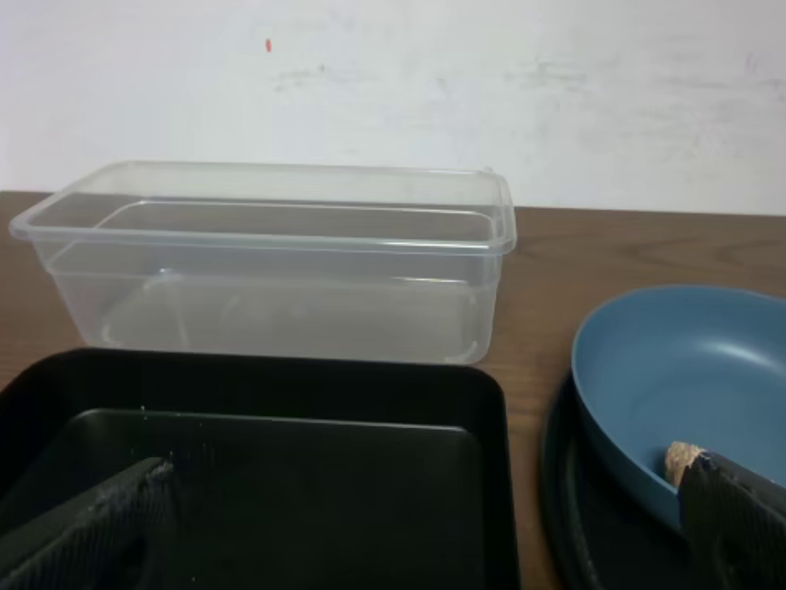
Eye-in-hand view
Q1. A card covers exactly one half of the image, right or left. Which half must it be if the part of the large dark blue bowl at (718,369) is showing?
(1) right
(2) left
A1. 2

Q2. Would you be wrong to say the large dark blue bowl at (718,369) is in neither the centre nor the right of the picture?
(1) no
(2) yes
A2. 2

